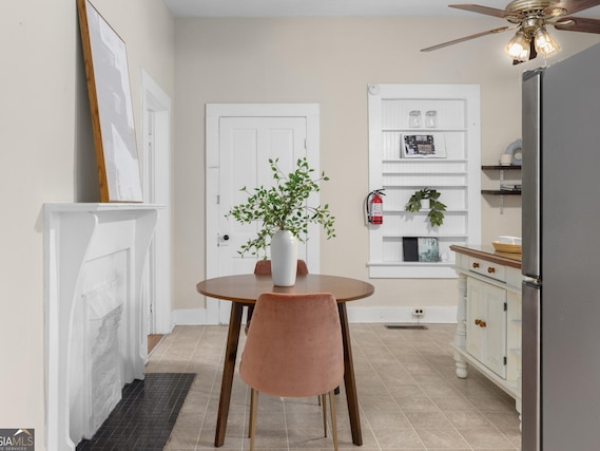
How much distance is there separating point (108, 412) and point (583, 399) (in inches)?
94.3

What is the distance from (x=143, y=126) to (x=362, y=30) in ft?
8.00

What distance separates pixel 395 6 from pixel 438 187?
1779 millimetres

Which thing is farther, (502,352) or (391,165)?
(391,165)

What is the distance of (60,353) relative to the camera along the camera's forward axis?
198cm

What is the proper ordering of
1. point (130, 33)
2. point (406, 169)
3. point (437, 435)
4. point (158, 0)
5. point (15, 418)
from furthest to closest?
point (406, 169), point (158, 0), point (130, 33), point (437, 435), point (15, 418)

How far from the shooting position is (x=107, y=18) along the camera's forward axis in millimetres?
2730

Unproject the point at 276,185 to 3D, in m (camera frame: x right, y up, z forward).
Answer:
(-0.23, 0.40, 4.73)

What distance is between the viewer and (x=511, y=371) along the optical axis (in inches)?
101

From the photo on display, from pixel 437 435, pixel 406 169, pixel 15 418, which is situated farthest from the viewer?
pixel 406 169

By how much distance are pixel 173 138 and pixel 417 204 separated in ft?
8.09

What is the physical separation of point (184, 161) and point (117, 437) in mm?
2885

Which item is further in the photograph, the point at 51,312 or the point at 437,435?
the point at 437,435

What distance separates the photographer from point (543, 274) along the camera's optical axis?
3.52 feet

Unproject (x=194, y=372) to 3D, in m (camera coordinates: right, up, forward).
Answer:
(-0.74, -1.02, 3.31)

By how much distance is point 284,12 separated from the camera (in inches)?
179

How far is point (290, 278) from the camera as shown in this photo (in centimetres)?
251

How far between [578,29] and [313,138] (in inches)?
96.2

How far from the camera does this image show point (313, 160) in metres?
4.69

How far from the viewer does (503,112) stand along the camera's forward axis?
475cm

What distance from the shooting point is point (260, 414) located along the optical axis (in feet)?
8.59

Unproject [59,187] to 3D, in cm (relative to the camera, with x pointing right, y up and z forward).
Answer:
(-105, 16, 206)

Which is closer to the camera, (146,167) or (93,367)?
(93,367)
